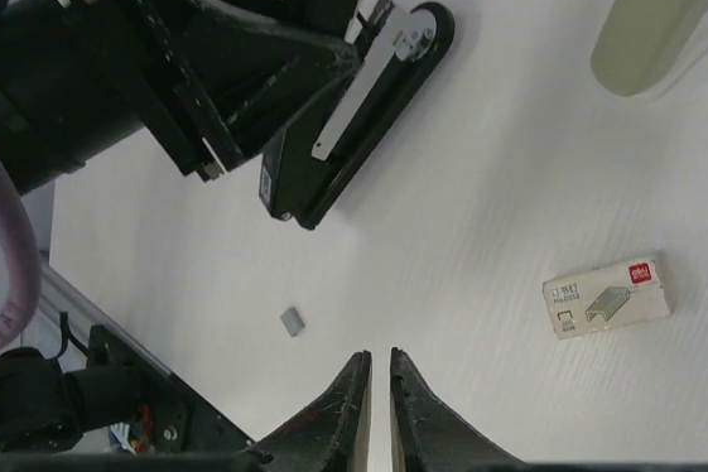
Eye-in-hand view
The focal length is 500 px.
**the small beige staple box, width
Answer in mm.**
roughly 29 millimeters

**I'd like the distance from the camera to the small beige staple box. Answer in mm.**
roughly 233 millimeters

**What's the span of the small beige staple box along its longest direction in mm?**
roughly 53 millimeters

